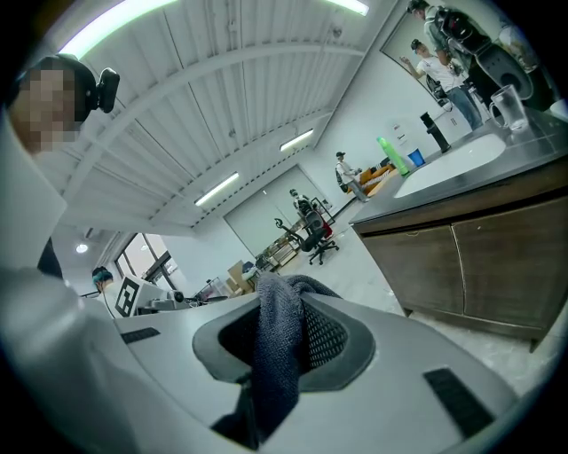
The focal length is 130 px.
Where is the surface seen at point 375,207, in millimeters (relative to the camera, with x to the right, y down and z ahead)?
(382, -80, 495)

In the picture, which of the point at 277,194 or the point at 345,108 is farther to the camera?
the point at 277,194

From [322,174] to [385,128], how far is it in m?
2.742

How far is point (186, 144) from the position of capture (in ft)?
5.452

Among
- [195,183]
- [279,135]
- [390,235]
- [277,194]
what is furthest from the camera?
[277,194]

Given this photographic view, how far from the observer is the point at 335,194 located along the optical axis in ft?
16.039

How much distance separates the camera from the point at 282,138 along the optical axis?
340.9 centimetres

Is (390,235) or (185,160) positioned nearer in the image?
(390,235)

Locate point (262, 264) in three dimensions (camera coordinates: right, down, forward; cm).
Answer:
(-67.0, 114.8, 395.8)

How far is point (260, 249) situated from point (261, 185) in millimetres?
2265

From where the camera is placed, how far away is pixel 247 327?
0.227ft

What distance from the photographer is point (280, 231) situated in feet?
15.493

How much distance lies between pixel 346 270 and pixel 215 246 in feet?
13.484

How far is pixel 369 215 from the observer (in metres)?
0.488

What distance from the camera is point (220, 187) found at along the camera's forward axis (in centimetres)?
286.1

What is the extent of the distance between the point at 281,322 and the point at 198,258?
5.048 m

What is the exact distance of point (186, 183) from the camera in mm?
2369

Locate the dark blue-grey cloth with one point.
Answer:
(276, 355)
